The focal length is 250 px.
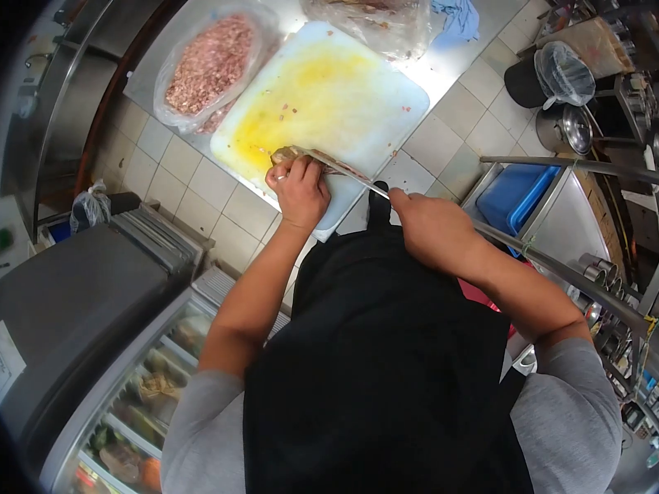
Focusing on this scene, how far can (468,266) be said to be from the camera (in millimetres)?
291

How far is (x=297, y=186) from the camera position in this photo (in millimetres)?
432

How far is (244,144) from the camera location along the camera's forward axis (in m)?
0.49

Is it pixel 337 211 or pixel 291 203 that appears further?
pixel 337 211

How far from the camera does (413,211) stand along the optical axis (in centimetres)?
31.9

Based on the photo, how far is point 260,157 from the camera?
49.3cm

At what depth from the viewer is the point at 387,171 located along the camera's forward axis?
50.93 inches

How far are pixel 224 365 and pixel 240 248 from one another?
133.9 centimetres

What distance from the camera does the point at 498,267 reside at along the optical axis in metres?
0.27

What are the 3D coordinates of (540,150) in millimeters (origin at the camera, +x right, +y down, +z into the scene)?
(1348, -642, 1130)

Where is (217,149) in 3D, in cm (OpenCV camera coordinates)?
(-24.7, -21.1, 48.7)

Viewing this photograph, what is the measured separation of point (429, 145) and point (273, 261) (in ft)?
3.91

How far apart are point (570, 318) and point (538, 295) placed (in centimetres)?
7.3

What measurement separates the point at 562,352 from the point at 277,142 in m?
0.61

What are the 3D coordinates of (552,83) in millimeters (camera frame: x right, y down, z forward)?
(1072, -824, 673)

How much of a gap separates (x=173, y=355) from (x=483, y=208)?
1.58m

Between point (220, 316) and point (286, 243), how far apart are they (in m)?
0.18

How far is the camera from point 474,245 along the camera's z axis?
0.29 meters

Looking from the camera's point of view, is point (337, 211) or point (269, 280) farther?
point (337, 211)

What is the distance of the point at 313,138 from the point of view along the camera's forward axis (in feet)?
1.58
